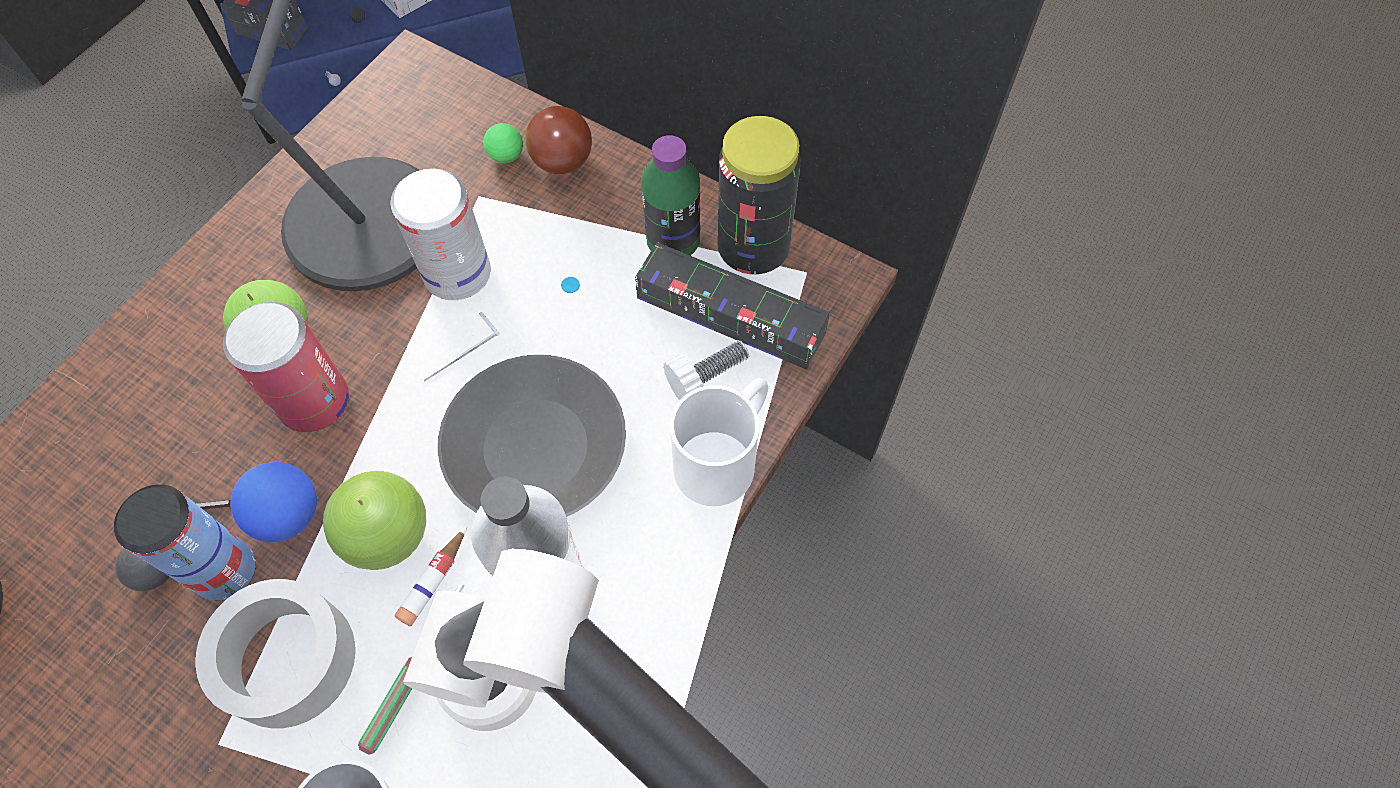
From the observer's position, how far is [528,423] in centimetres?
91.4

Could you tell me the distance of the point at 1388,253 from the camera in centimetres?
198.9

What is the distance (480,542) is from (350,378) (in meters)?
0.32

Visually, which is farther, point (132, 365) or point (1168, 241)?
point (1168, 241)

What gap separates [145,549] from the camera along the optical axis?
2.395 ft

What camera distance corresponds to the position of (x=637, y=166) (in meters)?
1.05

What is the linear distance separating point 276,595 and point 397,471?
0.15 m

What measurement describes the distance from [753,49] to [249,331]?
0.62 m

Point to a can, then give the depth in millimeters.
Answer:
(184,542), 747 millimeters

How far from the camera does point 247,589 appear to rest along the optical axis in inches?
31.54

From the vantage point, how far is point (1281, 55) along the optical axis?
2.23m

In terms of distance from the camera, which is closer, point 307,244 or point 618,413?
point 618,413

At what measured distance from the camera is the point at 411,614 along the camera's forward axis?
825 millimetres

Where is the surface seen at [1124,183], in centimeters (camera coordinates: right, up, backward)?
(86.3, 42.8, -206.9)

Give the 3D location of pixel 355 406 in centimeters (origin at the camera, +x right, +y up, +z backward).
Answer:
(-31.4, -1.1, -92.8)

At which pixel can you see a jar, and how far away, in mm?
(757, 194), 874 mm

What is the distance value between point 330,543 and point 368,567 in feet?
0.12

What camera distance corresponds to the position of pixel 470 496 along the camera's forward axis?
2.839ft
